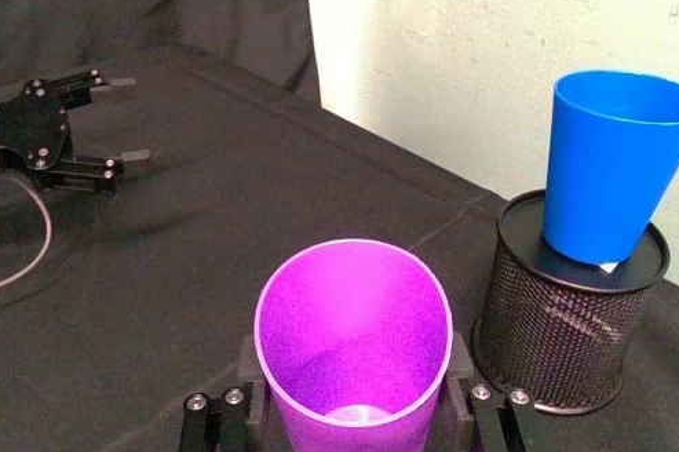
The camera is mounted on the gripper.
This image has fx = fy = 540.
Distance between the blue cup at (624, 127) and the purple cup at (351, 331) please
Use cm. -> 14.3
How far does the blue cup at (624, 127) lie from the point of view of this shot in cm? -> 22.1
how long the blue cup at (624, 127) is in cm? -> 9.2
